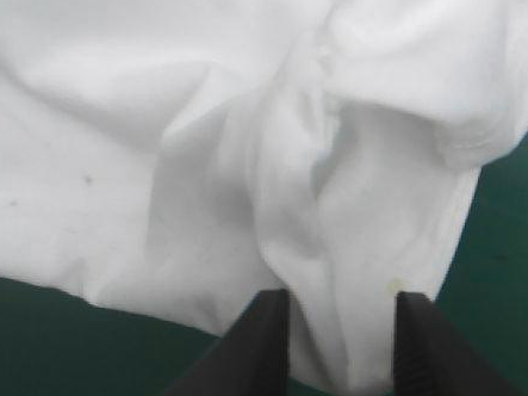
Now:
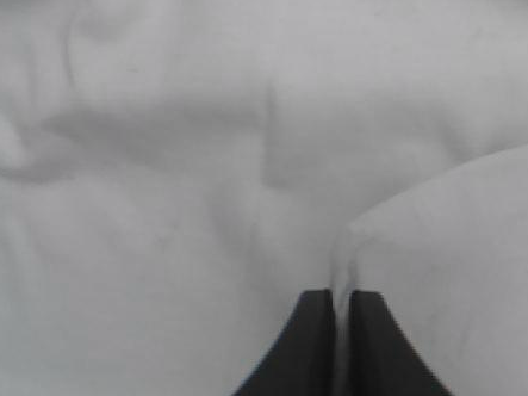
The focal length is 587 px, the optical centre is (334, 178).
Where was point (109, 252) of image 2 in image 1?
out of view
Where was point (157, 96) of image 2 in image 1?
out of view
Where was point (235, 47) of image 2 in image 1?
out of view
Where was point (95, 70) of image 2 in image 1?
out of view
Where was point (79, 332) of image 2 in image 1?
out of view
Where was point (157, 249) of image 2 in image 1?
out of view
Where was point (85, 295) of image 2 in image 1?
out of view
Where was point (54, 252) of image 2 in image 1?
out of view
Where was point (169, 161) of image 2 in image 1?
out of view
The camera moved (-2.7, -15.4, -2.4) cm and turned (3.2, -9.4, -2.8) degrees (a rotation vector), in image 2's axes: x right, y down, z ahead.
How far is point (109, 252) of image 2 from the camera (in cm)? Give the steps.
Match in image 1: out of view, so can't triangulate
Depth: about 22.1 cm
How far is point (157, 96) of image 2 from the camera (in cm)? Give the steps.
Match in image 1: out of view, so can't triangulate
Depth: about 20.6 cm
